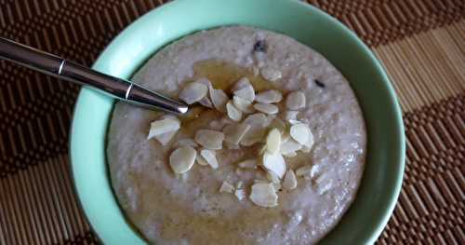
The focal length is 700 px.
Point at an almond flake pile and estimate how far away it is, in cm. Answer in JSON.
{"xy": [245, 133], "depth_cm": 32.5}
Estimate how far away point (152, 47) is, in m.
0.359
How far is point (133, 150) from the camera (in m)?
0.333
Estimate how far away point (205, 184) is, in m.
0.323
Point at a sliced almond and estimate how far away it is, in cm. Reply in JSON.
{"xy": [163, 127], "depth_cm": 33.1}
